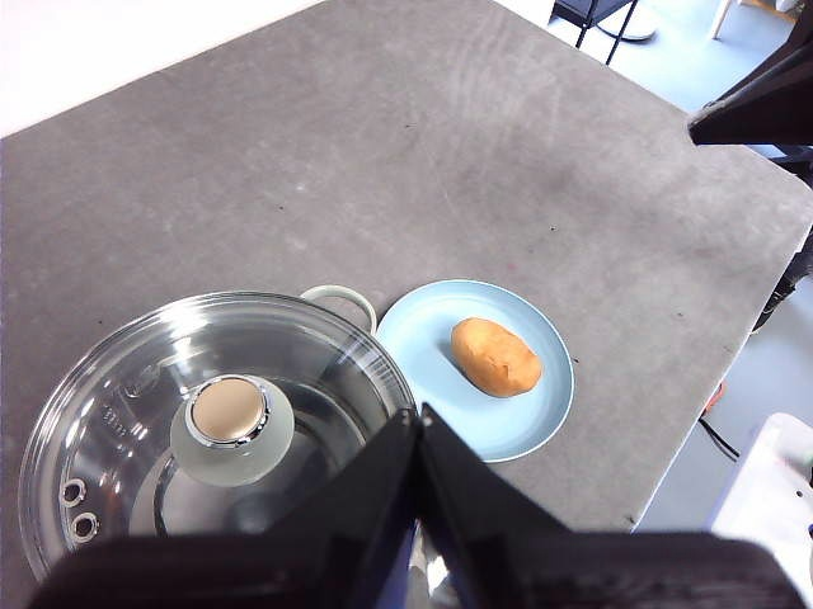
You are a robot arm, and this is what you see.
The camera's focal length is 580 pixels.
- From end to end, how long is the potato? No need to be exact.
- approx. 9 cm
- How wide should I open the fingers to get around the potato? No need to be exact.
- approx. 6 cm
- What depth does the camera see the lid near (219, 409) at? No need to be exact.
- approx. 33 cm
